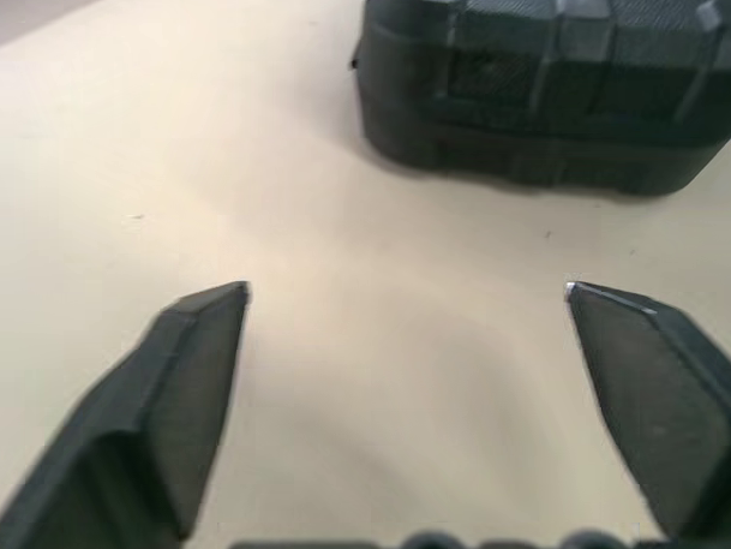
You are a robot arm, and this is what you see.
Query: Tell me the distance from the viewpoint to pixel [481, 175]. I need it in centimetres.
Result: Estimated at 16.5 centimetres.
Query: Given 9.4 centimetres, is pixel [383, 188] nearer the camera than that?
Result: no
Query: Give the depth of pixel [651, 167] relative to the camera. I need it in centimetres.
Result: 15.0 centimetres or so.
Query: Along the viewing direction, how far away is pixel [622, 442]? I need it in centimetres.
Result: 8.0 centimetres.
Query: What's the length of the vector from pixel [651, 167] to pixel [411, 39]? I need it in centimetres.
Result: Around 8.6 centimetres, point to point.
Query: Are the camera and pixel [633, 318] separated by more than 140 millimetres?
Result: no
